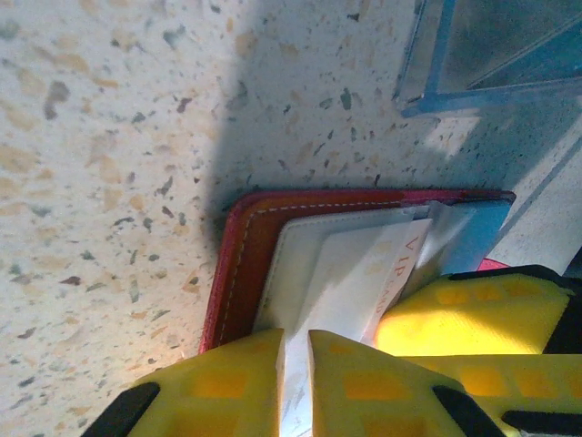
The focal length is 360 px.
Query: I want to know how far pixel [357, 20] is from the camera. I need it in meters.
Result: ~0.069 m.
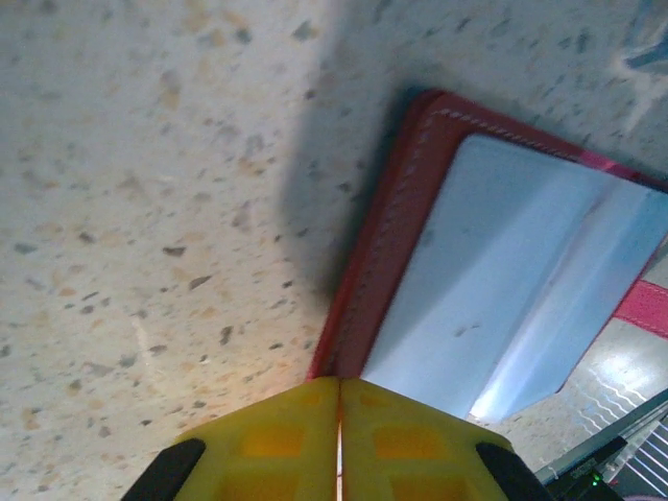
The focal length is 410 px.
Query: I want to know how far pixel [553, 332] is from the camera. I need it in meters.
Result: ~0.150 m.
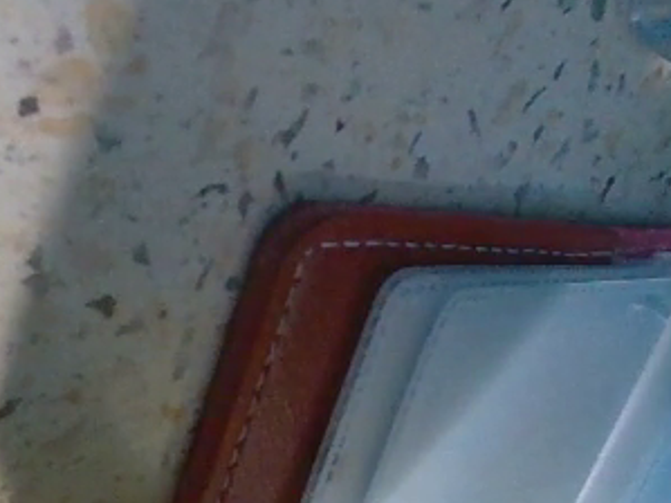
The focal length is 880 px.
Query: I want to know how far pixel [259, 165] is from the camera. I need it in meters.
Result: ~0.074 m.
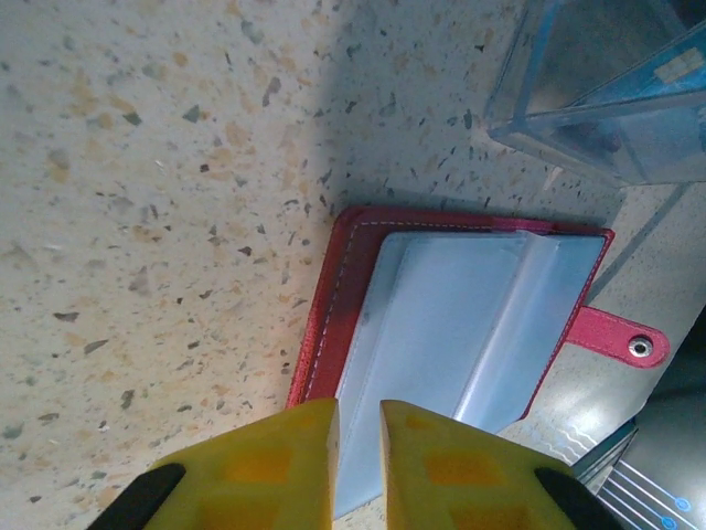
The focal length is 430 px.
Query: I want to know how far pixel [453, 437] is from the camera. I need it in meters.
Result: ~0.071 m.
